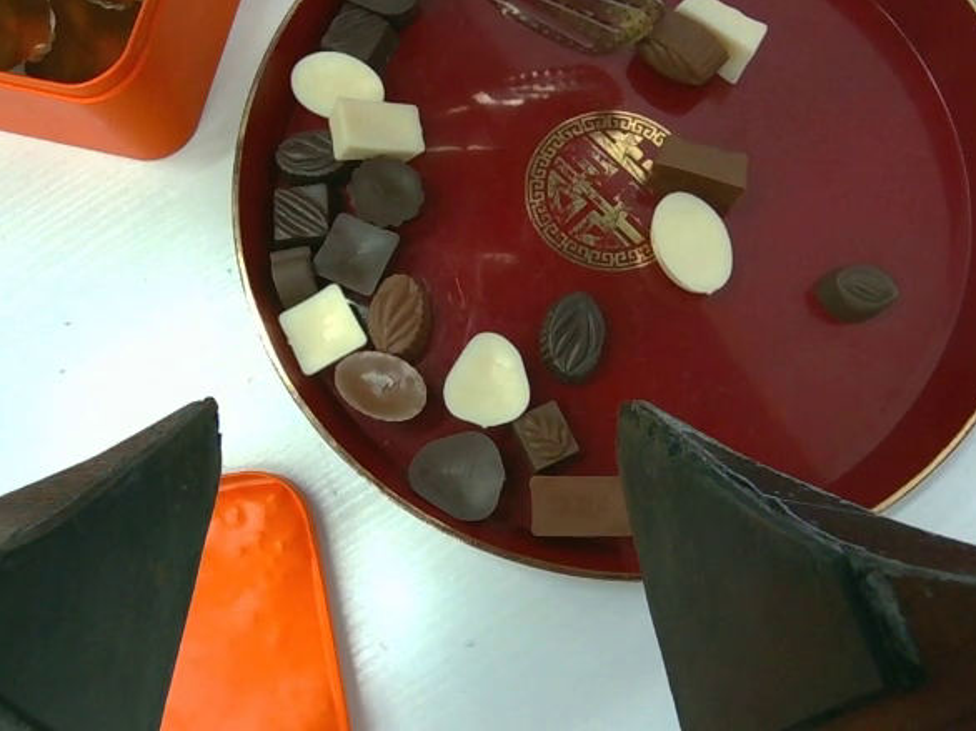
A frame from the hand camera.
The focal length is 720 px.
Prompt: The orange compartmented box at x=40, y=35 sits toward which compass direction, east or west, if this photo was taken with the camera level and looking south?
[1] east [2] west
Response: [1] east

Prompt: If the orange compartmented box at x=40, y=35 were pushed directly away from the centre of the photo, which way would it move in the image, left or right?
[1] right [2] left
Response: [2] left

